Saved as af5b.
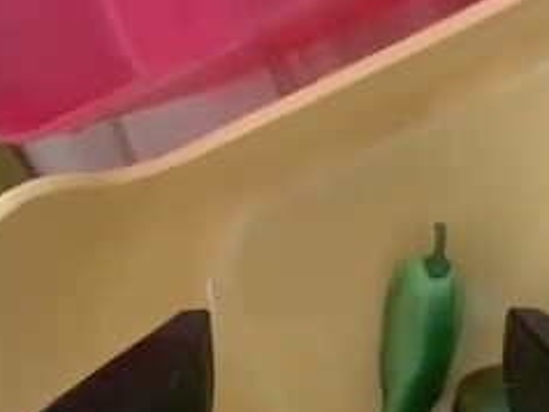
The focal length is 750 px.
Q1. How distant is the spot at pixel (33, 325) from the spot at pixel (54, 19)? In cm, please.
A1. 8 cm

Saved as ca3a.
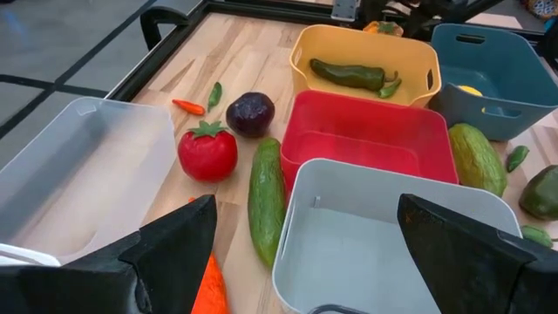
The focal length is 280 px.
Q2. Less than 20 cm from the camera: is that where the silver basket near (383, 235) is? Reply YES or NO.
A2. NO

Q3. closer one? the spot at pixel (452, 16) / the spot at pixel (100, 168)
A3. The spot at pixel (100, 168)

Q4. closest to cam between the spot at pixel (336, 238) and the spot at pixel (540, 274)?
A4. The spot at pixel (540, 274)

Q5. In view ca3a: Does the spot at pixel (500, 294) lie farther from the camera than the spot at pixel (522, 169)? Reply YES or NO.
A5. NO

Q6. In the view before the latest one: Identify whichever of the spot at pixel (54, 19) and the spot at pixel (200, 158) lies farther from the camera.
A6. The spot at pixel (54, 19)

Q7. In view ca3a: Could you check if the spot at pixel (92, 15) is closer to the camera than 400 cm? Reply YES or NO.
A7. YES

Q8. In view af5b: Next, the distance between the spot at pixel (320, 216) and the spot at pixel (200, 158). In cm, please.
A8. 5 cm

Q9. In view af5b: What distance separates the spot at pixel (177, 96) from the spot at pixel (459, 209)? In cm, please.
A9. 7 cm

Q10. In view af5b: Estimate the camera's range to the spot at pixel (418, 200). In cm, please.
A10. 18 cm

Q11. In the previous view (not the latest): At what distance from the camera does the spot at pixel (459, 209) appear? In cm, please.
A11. 17 cm

